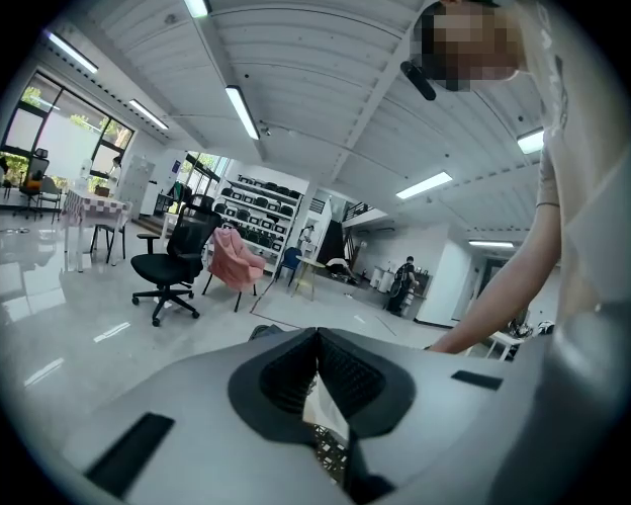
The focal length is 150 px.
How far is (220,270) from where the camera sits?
5.330 feet

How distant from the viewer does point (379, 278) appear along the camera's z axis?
5.097 meters

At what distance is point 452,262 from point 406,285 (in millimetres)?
1573

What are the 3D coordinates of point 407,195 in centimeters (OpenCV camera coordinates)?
(168.4, -105.2, 248.1)

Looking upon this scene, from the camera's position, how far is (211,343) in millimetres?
1015

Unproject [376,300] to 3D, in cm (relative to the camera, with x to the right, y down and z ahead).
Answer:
(174.9, 136.1, 408.5)

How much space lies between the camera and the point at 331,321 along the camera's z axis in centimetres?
225.0

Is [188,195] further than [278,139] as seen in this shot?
Yes

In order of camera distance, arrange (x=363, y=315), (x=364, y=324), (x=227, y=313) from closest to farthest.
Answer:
(x=227, y=313) < (x=364, y=324) < (x=363, y=315)

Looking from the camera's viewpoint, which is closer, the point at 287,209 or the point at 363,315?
the point at 363,315

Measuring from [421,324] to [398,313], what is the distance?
2.359ft

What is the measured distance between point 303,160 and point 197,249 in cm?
310.0

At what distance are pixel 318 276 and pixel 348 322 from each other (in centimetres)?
181.9

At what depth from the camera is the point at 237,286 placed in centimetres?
165.5

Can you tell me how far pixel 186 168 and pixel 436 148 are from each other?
25.448ft

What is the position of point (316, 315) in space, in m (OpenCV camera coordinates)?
(0.007, 0.989, 2.297)

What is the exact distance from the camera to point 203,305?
145.6 cm

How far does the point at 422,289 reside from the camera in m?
3.574

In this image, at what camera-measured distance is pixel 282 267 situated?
3.835m

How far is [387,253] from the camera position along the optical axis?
528.0 cm

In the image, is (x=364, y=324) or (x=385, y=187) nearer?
(x=364, y=324)

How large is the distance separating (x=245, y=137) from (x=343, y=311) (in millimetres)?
4334

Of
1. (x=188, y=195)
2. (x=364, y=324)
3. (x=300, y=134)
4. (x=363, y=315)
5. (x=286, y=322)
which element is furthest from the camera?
(x=188, y=195)
